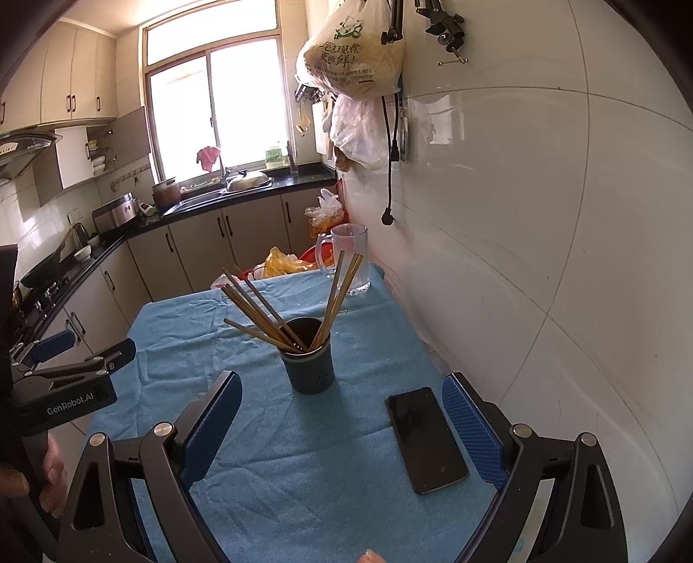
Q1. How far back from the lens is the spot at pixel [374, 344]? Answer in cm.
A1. 48.9

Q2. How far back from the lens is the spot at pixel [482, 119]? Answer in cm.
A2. 30.3

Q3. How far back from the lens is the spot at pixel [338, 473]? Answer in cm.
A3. 29.7

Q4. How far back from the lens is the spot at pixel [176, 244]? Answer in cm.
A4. 142.2

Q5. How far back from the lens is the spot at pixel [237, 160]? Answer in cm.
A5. 175.5

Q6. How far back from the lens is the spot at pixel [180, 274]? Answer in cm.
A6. 154.1

